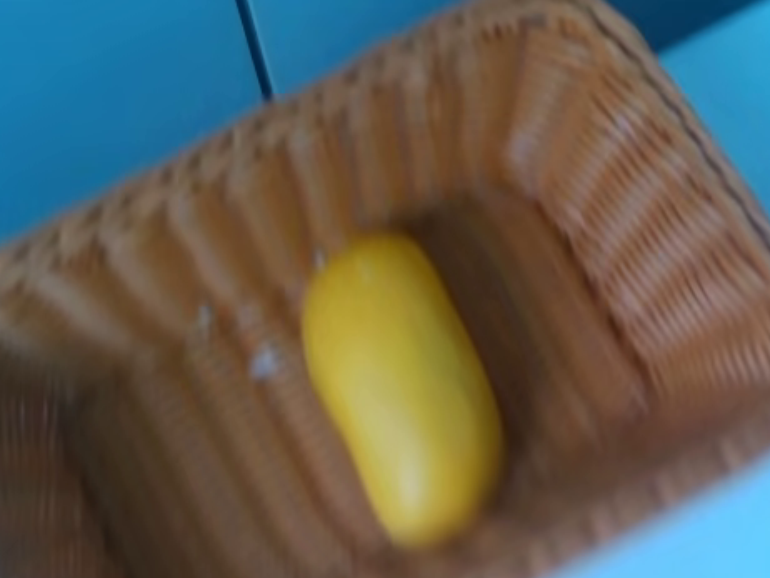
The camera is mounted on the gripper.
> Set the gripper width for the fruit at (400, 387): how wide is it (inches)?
~2.5 inches.
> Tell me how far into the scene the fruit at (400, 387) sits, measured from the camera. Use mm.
~383 millimetres.
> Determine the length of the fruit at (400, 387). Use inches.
~4.7 inches.
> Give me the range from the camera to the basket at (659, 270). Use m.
~0.393 metres.
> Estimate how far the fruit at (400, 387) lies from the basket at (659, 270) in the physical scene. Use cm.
~11.0 centimetres.
